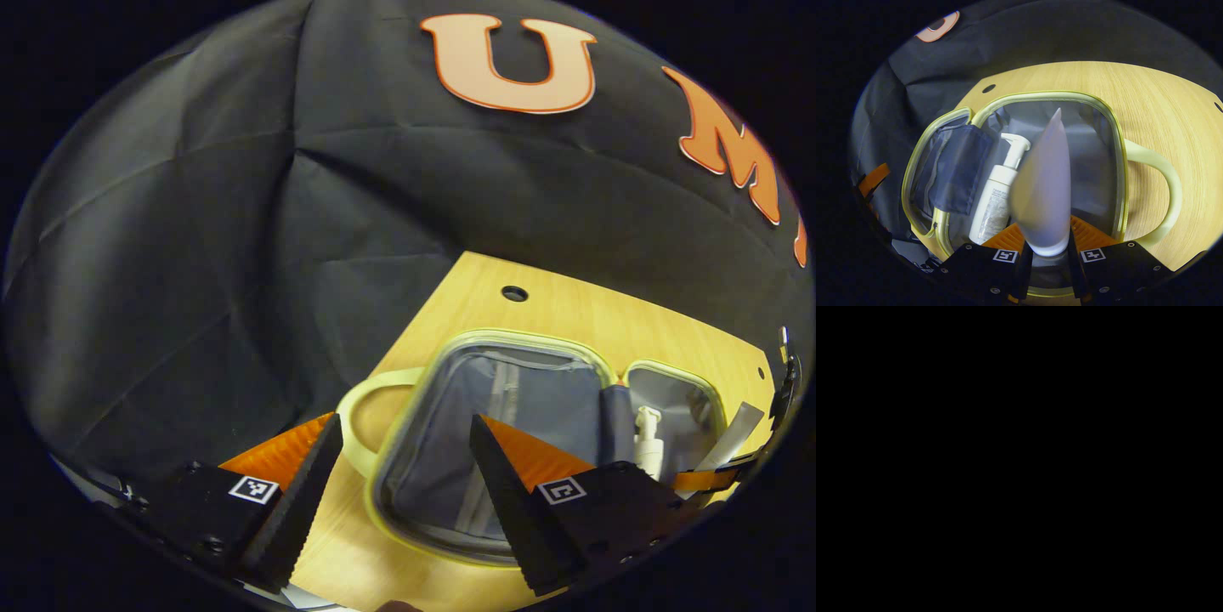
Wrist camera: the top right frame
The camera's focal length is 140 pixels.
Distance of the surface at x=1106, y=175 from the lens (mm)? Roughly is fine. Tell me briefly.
Estimated at 168 mm.
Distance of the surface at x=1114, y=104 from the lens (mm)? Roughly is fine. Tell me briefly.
Estimated at 244 mm.
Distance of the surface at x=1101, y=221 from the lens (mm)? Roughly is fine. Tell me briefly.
Estimated at 139 mm.
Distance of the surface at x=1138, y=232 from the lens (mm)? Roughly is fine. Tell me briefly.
Estimated at 120 mm.
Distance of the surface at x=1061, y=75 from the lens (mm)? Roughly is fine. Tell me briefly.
Estimated at 373 mm.
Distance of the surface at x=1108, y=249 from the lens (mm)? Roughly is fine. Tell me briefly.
Estimated at 51 mm.
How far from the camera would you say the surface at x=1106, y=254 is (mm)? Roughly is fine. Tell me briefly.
The surface at x=1106, y=254 sits about 47 mm away.
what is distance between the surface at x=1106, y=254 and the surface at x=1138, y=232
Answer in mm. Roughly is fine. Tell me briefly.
Estimated: 165 mm.
